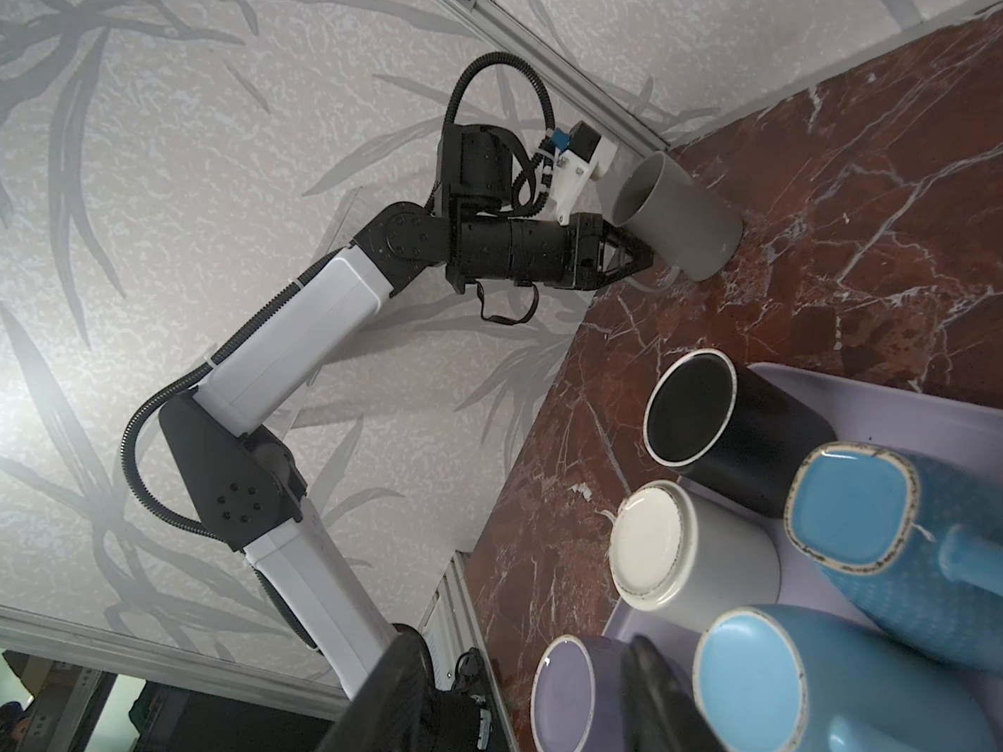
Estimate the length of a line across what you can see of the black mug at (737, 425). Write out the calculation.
Actual size ≈ 7.2 cm
Edges: (701, 483), (766, 380)
Size in the image = √((766 - 701)² + (483 - 380)²) = 122 px
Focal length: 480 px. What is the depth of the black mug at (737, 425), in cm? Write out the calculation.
Distance from the camera = focal length × actual size / size in the image = 480 × 7.2 / 122 = 28.3 cm
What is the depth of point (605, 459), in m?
0.554
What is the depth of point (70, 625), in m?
0.697
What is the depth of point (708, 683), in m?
0.217
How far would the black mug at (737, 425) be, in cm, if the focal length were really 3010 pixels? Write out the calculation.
Distance from the camera = focal length × actual size / size in the image = 3010 × 7.2 / 122 = 177.6 cm
